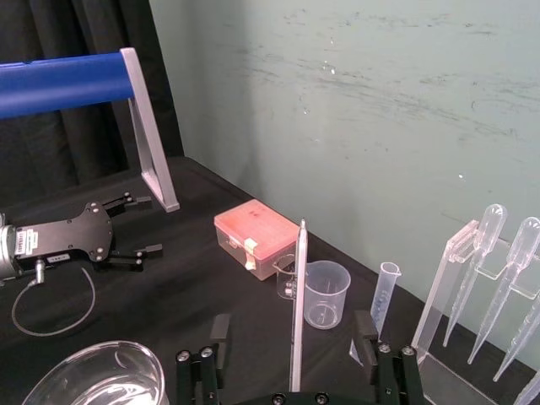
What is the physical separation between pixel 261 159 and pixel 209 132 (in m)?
0.321

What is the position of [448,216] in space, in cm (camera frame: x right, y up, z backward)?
(34.2, -1.7, -64.6)

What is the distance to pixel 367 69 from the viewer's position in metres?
0.663

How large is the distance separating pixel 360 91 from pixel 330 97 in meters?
0.086

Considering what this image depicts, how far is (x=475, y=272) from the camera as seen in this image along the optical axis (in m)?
0.258

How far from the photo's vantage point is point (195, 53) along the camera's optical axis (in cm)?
114.4

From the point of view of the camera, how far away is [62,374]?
0.246 meters

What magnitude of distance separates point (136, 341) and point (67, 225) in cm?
15.9

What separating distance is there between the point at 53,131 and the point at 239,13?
655mm

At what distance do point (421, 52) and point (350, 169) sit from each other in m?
0.295

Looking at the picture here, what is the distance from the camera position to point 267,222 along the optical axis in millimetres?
505

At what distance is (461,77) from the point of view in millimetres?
537

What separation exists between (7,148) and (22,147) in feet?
0.132

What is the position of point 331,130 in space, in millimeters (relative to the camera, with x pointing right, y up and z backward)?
(139, 187, -800)

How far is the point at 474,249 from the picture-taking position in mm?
251

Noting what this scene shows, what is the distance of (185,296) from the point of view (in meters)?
0.455

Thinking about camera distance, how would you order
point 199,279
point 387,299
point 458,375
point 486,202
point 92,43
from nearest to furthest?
point 387,299 → point 458,375 → point 199,279 → point 486,202 → point 92,43

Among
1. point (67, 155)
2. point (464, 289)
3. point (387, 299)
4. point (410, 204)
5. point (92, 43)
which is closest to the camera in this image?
point (464, 289)

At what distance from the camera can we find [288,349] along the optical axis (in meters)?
0.386

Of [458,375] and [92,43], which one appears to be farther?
[92,43]

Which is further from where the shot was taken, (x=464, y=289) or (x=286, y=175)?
(x=286, y=175)

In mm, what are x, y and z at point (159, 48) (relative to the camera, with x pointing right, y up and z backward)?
(-293, 409, -845)

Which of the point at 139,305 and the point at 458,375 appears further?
the point at 139,305
